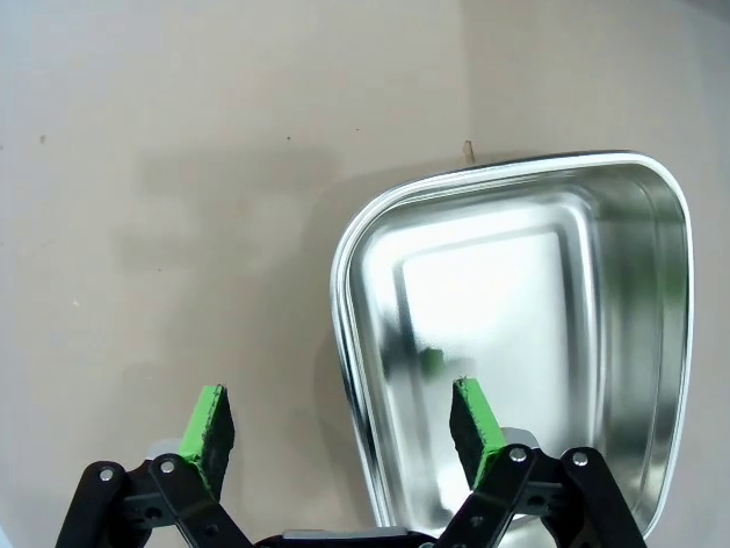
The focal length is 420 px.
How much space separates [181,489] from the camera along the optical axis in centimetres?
8.4

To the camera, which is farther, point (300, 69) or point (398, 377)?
point (398, 377)

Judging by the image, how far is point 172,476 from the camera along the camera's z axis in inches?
3.44

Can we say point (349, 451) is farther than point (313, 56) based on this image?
Yes

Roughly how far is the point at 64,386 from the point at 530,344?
223 millimetres

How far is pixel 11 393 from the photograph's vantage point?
162 mm

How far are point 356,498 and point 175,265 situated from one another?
0.449 ft

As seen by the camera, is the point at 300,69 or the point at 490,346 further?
the point at 490,346

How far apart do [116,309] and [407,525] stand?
0.564 feet

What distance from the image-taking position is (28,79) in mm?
140

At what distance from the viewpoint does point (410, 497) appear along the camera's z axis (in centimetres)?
18.4

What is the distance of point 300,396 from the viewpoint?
17.4cm

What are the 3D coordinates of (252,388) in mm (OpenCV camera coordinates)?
(-48, 49, 172)

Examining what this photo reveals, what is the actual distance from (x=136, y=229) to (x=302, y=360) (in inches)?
3.51

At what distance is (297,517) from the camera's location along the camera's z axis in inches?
7.25

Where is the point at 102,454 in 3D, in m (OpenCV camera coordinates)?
(-0.134, 0.091, 0.171)

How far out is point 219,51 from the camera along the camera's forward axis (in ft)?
0.49

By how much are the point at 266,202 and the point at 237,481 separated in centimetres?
13.0

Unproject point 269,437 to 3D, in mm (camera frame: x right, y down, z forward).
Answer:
(-43, 73, 176)

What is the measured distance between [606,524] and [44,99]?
0.834ft

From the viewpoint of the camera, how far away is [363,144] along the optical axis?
0.16 m
